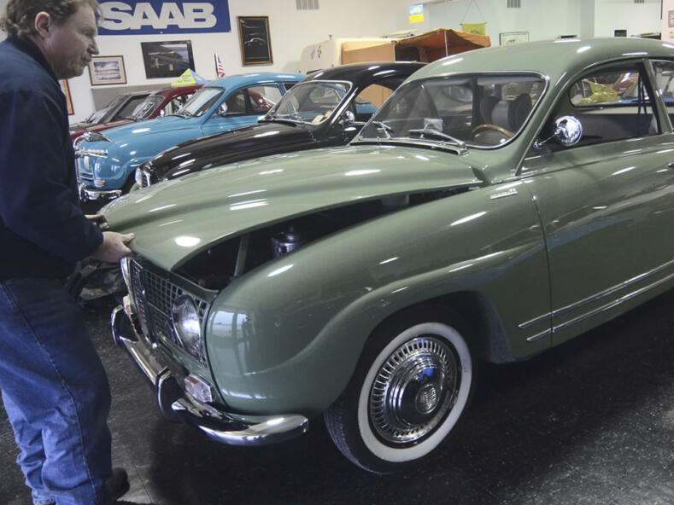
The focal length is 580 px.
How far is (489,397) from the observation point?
9.84 ft

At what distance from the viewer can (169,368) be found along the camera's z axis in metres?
2.39

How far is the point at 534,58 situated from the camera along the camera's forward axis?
297cm

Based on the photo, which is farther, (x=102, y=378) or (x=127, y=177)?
(x=127, y=177)

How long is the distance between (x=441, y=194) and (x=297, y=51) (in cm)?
1702

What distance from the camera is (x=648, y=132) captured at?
313cm

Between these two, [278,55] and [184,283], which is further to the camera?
[278,55]

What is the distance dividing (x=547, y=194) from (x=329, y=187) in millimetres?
989

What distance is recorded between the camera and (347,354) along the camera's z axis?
2.09 metres

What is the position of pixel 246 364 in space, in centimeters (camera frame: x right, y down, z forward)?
(-30, 37, 198)

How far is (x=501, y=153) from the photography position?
8.58ft

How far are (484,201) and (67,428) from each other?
5.89 feet

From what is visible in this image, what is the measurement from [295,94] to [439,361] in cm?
491

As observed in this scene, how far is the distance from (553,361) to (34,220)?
2.70 metres

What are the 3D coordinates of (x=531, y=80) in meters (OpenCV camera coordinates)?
(0.99, -0.88, 2.87)

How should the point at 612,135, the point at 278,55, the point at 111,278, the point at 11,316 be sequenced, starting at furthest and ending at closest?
the point at 278,55 > the point at 111,278 > the point at 612,135 > the point at 11,316

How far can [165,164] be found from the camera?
563cm

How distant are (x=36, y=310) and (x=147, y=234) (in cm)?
45

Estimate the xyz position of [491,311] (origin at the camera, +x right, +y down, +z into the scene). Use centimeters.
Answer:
(65, 25, 244)

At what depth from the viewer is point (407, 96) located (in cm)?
354

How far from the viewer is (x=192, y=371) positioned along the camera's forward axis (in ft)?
7.34

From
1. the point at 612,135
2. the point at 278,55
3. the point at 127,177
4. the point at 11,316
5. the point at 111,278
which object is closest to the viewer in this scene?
the point at 11,316

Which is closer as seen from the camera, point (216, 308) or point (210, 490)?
point (216, 308)
